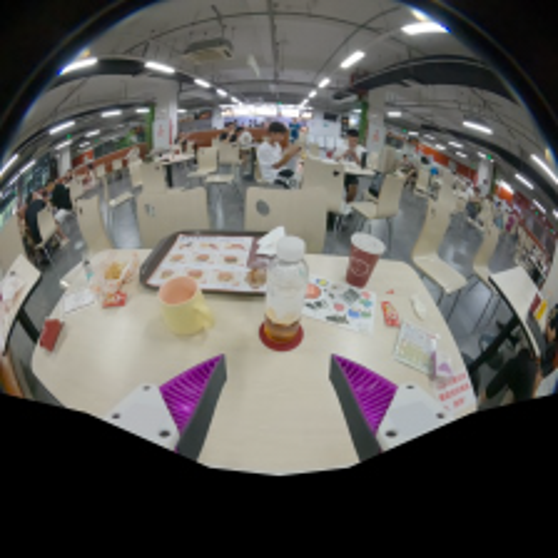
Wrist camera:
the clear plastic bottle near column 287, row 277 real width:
2.3 inches.
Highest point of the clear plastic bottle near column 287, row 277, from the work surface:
8.0 inches.
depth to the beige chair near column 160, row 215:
32.7 inches.
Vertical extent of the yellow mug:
3.5 inches.
